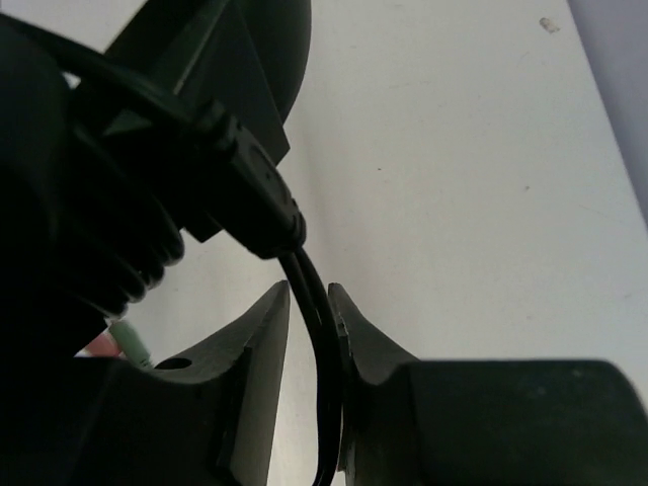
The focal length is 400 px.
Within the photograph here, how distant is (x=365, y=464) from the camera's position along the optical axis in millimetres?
76

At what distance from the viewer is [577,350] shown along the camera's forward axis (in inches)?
16.84

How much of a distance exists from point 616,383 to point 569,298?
0.483 metres

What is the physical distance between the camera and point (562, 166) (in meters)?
0.490

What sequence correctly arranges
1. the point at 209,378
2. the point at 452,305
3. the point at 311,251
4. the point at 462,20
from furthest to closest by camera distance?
the point at 462,20
the point at 452,305
the point at 311,251
the point at 209,378

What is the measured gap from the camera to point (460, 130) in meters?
0.461

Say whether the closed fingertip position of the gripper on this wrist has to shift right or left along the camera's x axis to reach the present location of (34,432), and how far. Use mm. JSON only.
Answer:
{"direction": "left", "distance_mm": 17}

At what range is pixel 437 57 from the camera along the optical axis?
1.579 feet

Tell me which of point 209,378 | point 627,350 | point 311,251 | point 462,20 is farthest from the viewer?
point 462,20

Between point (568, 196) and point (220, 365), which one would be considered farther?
point (568, 196)

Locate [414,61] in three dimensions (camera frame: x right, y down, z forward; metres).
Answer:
(0.108, -0.224, 0.470)

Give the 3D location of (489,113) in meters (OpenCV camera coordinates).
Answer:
(0.201, -0.165, 0.480)

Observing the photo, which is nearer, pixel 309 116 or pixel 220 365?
pixel 220 365

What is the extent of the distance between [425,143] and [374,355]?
402 mm

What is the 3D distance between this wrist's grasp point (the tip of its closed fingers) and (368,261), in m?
0.245

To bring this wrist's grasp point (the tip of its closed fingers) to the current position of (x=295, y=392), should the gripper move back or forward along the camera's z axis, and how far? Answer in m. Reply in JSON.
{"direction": "forward", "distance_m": 0.192}

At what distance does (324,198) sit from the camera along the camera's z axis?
0.394 meters

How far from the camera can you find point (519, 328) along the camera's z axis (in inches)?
16.37

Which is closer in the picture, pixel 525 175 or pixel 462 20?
pixel 525 175

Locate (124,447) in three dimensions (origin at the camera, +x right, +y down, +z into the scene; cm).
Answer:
(-2.2, 2.2, 4.3)

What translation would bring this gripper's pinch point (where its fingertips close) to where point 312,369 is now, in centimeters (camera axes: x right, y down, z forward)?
(-0.4, 8.9, 20.0)

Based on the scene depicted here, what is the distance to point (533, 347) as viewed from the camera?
1.357ft

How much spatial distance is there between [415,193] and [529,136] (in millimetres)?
188

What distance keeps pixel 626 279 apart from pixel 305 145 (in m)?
0.413

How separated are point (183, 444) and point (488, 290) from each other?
41.0cm

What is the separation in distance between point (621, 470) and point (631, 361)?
53.8cm

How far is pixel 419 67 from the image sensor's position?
47.0cm
